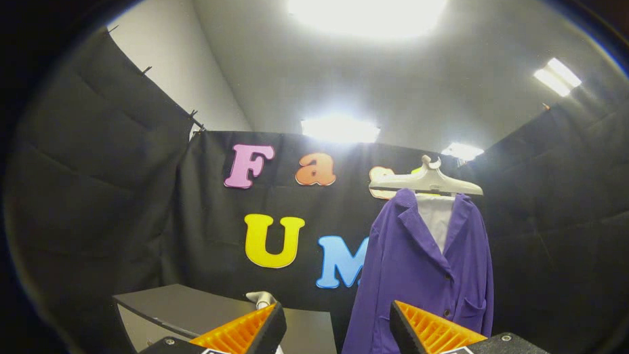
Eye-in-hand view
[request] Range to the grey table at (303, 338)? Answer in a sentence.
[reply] The camera is 36.5cm from the grey table at (303, 338).
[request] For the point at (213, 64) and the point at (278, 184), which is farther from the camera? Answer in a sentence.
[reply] That's the point at (213, 64).
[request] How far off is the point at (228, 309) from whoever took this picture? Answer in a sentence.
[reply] The camera is 46.7cm from the point at (228, 309).
